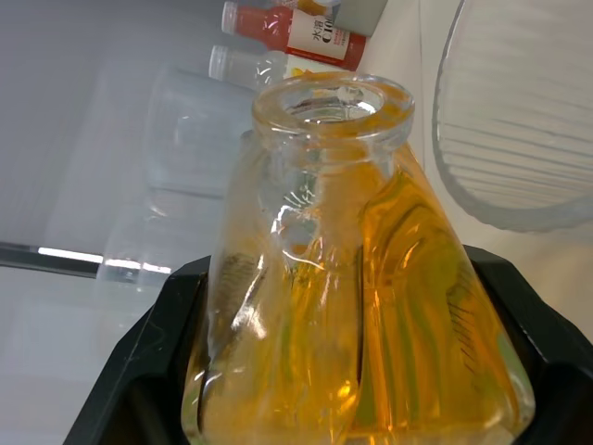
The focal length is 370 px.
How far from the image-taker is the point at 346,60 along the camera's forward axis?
510 mm

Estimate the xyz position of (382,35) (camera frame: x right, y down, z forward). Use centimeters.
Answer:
(10.8, -22.7, 44.3)

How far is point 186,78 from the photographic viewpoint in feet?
1.592

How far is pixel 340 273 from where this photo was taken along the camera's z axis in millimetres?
67

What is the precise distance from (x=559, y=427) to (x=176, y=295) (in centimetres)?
7.0

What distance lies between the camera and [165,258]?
39.7 cm

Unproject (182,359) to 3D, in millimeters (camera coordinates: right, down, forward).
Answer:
(-19, 23, 60)

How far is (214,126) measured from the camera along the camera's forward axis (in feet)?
1.525

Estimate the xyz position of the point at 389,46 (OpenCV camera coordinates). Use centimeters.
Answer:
(10.9, -19.9, 41.3)

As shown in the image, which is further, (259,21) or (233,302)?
(259,21)

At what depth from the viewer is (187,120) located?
18.11 inches

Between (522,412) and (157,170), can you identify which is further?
(157,170)

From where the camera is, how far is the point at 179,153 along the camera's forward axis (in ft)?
1.471

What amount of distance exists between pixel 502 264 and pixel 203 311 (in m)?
0.060

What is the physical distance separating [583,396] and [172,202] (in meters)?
0.495

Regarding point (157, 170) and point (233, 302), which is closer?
point (233, 302)

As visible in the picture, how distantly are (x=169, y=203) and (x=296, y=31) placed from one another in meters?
0.295

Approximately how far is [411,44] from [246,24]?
10.25 inches

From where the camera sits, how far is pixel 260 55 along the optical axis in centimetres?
45.6

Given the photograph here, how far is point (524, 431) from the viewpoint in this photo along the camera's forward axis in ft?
0.212

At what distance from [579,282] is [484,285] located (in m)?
0.095
